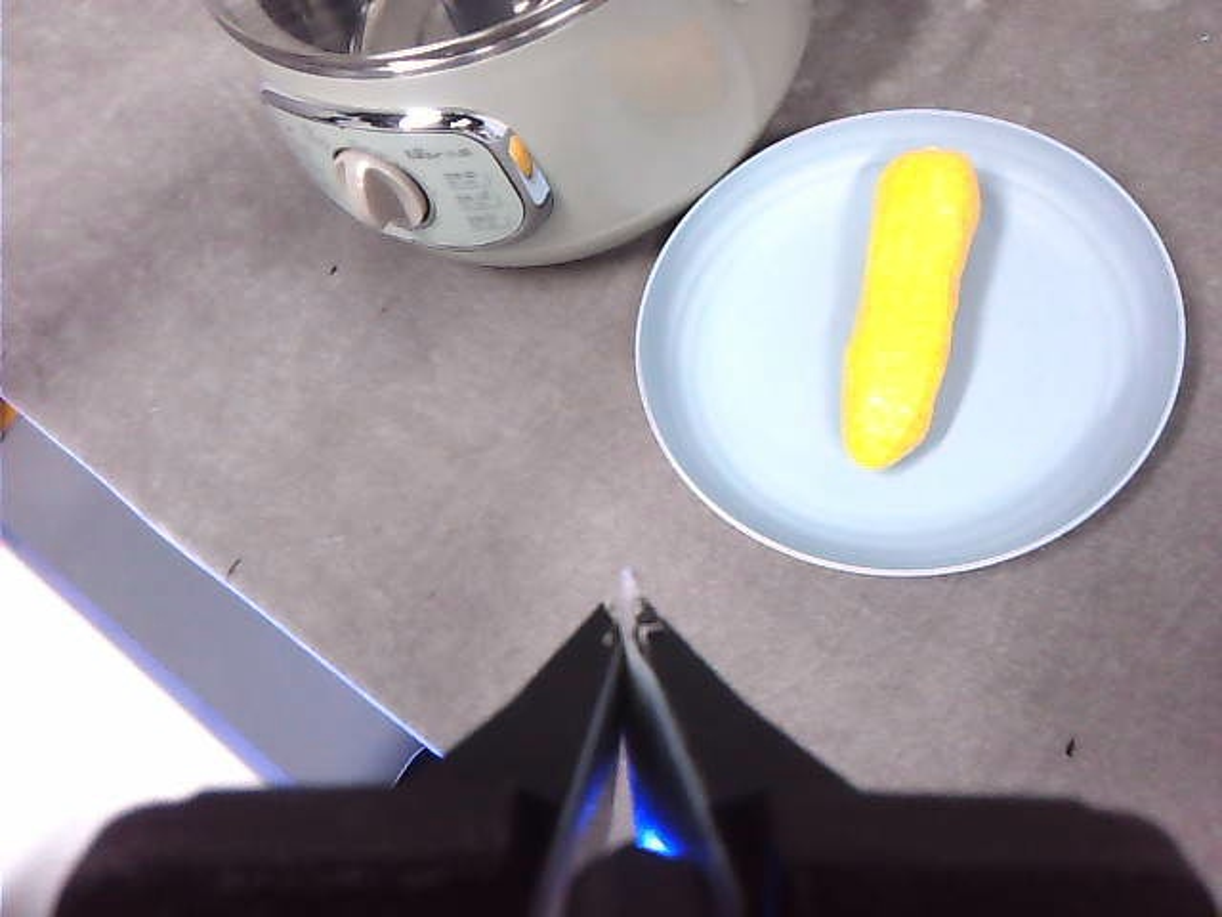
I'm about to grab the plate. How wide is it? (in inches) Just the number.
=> 7.9
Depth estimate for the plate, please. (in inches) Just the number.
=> 12.2
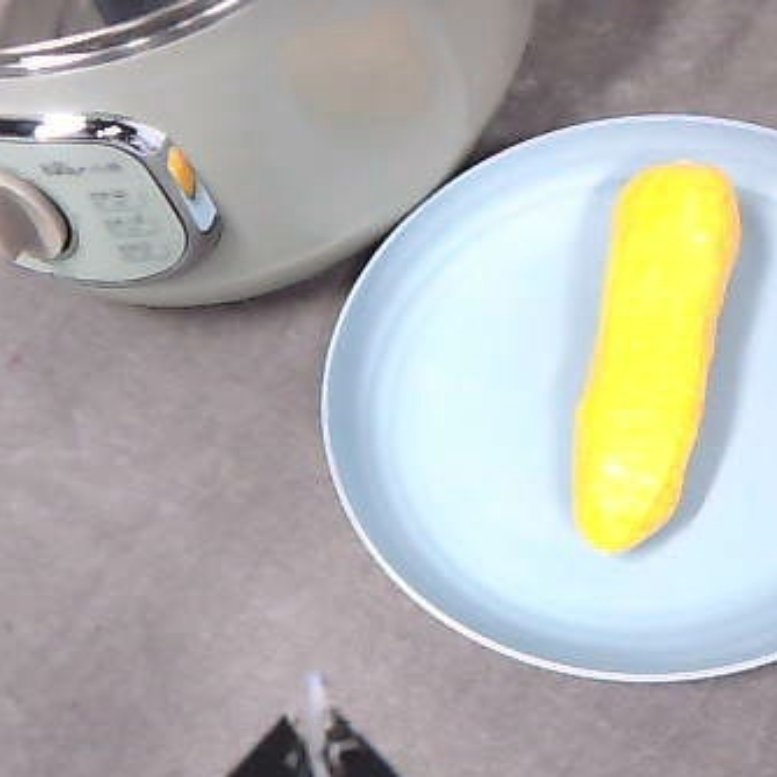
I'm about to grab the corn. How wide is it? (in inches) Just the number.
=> 1.4
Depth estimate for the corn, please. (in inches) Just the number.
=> 12.6
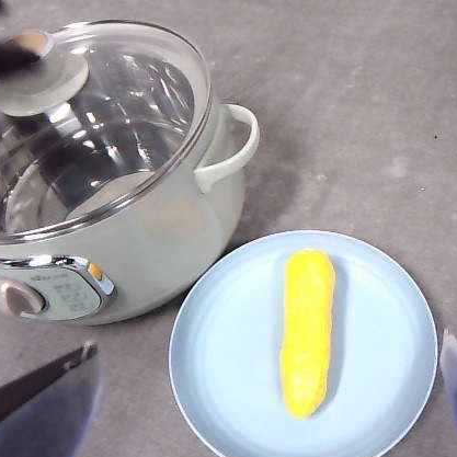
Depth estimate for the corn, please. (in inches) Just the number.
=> 14.1
